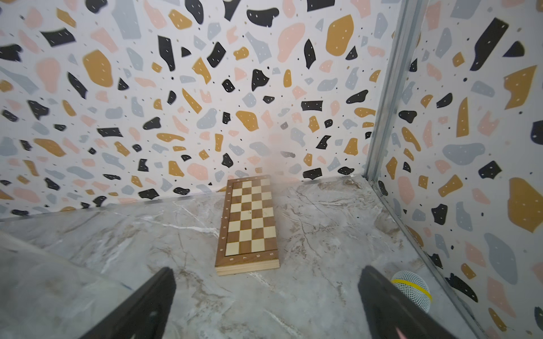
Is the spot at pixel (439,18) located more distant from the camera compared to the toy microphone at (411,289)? yes
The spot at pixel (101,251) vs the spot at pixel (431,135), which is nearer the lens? the spot at pixel (431,135)
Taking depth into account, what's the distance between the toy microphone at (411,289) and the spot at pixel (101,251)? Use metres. 0.615 m
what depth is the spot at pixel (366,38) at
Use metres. 0.393 m
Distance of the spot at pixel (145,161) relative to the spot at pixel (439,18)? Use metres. 0.692 m
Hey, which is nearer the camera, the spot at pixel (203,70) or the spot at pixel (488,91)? the spot at pixel (488,91)
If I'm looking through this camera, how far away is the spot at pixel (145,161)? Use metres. 0.520 m
